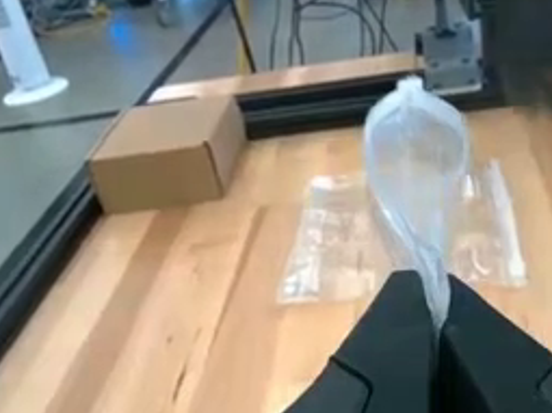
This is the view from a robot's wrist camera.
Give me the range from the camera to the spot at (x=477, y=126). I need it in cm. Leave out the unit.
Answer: 59.2
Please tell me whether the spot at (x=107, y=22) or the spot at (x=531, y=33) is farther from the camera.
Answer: spot at (x=107, y=22)
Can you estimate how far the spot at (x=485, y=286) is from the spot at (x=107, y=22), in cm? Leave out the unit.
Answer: 424.8
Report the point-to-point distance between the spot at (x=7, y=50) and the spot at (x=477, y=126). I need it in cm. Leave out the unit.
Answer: 311.0
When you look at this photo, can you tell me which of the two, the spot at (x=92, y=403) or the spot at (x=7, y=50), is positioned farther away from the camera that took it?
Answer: spot at (x=7, y=50)
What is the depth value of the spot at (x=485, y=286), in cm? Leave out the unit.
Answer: 41.3
